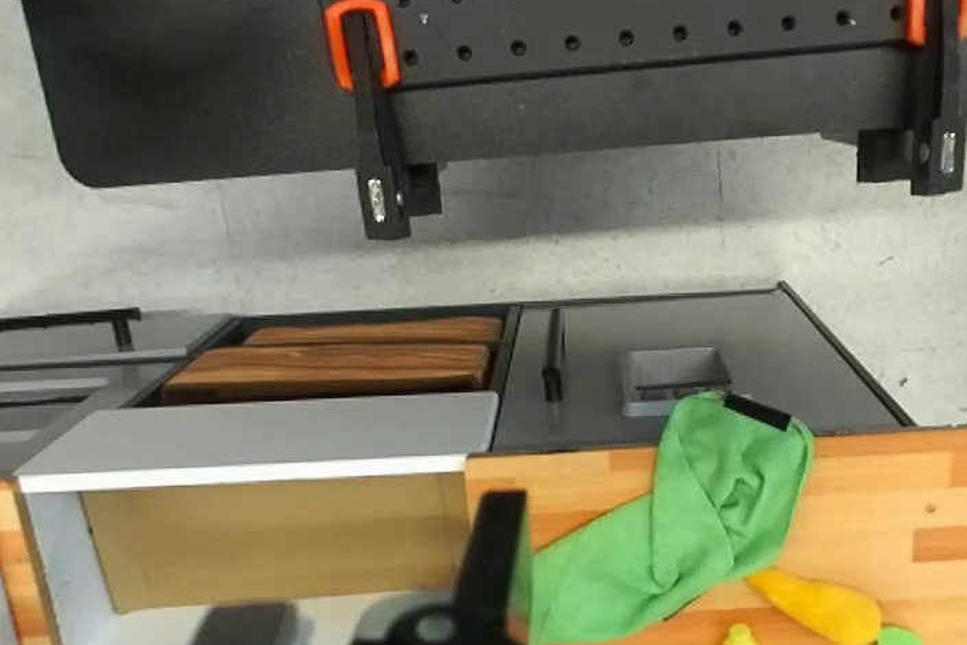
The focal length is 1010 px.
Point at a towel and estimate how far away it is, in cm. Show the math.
Location: (687, 538)
Edge pixels: (576, 642), (777, 428)
Apparent size = √((777 - 576)² + (642 - 428)²) = 294 px
True size ≈ 21.3 cm
Depth = focal length × true size / apparent size = 1010 × 21.3 / 294 = 73.2 cm
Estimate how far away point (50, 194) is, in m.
1.192
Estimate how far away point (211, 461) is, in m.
0.748
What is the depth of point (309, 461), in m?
0.741
